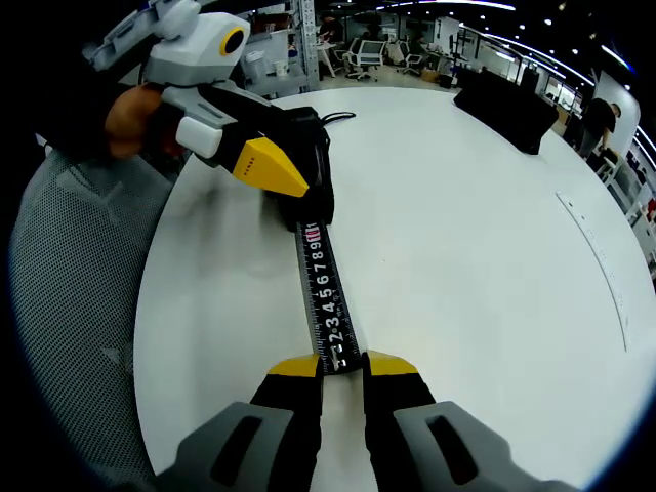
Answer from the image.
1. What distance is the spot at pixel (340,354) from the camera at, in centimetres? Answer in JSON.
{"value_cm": 11.1}
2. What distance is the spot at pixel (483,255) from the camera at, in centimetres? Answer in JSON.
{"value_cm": 16.0}
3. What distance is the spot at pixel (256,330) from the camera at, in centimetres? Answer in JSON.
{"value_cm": 13.8}
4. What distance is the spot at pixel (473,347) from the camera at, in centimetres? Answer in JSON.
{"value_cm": 12.0}
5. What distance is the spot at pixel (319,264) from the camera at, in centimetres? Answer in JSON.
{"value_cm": 14.6}
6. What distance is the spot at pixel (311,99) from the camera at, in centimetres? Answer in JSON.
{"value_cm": 38.6}
